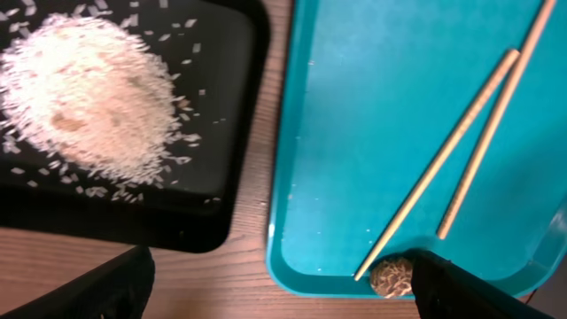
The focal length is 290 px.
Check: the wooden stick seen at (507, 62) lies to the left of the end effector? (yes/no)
no

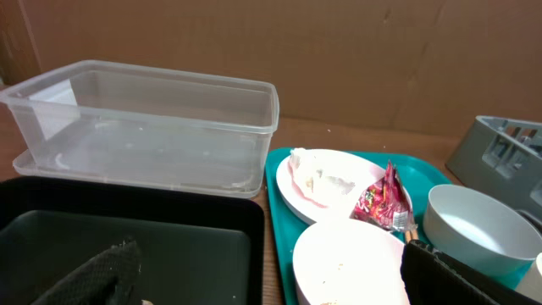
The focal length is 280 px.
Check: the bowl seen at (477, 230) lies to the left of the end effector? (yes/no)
no

